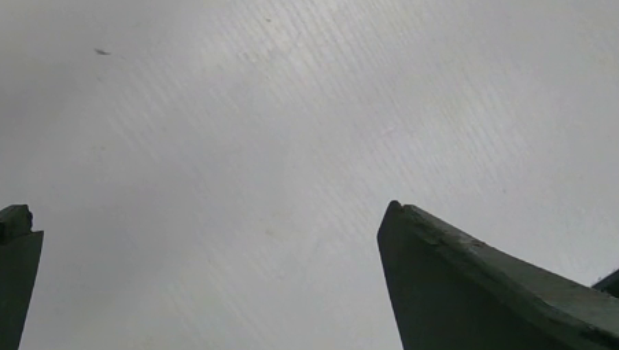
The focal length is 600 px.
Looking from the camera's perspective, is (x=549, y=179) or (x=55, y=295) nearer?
(x=55, y=295)

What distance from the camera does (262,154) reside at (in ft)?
1.068

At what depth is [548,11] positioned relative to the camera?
339mm

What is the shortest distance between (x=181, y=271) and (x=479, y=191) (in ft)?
0.571

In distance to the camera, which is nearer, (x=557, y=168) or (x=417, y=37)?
(x=417, y=37)

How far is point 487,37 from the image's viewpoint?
336 millimetres

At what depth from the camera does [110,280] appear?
1.064ft

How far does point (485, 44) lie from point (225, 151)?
152mm

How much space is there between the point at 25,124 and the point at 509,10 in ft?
0.876

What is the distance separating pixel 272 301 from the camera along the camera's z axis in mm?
345

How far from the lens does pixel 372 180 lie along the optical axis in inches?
13.41

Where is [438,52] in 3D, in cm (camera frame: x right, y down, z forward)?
(6.8, -6.6, 33.2)

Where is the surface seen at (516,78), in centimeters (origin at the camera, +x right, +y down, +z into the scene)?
(11.2, -5.3, 34.4)

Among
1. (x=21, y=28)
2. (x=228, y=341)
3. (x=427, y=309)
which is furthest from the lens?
(x=228, y=341)

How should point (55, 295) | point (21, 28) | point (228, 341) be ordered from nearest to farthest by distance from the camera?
point (21, 28)
point (55, 295)
point (228, 341)

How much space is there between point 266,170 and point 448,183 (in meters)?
0.103

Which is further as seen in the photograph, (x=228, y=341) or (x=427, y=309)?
(x=228, y=341)

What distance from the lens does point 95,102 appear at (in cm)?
30.2

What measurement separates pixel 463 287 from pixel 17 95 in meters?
0.264

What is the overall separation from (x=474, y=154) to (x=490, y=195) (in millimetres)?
27

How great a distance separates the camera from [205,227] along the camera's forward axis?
32.8 centimetres

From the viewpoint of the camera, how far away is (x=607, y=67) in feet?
1.158

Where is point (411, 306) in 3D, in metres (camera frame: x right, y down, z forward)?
(0.021, 0.028, 0.135)
